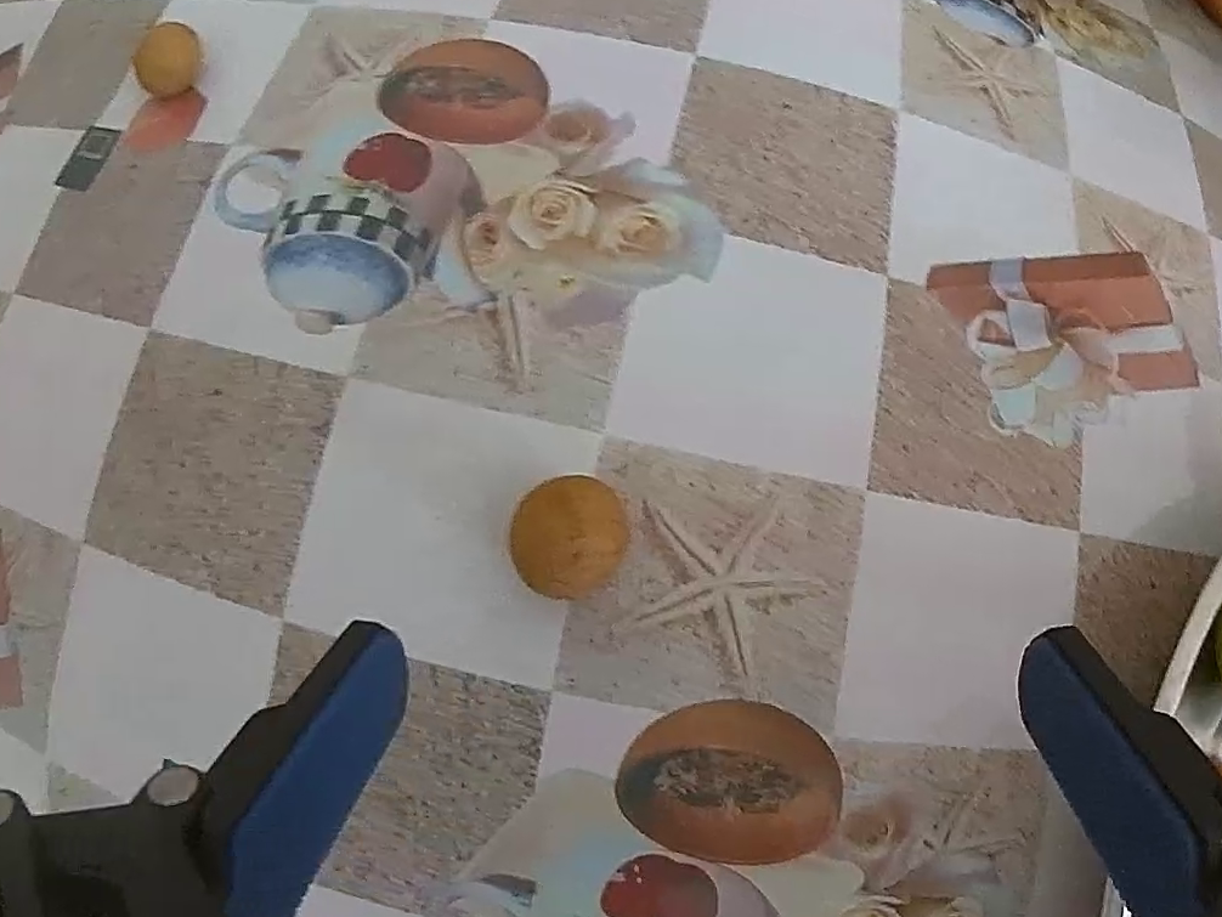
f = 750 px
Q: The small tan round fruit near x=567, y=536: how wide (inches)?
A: Something like 1.0 inches.
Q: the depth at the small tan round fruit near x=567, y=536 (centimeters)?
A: Somewhere near 14.3 centimeters.
